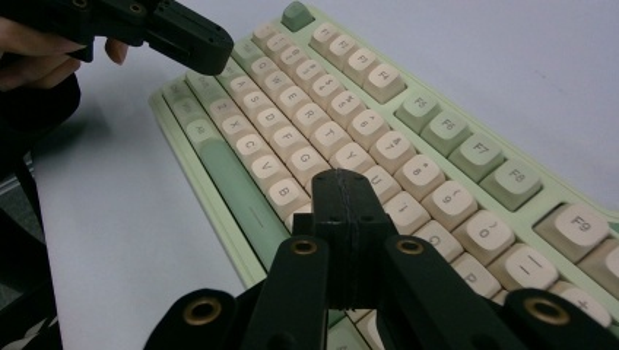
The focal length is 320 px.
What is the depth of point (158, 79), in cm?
27.0
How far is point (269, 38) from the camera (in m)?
0.22
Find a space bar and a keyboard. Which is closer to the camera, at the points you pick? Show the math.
Space bar: pixel (264, 231), depth ≈ 15.0 cm
Keyboard: pixel (313, 107), depth ≈ 18.3 cm
Depths: 15.0 < 18.3
Closer to the camera: space bar
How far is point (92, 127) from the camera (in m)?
0.25
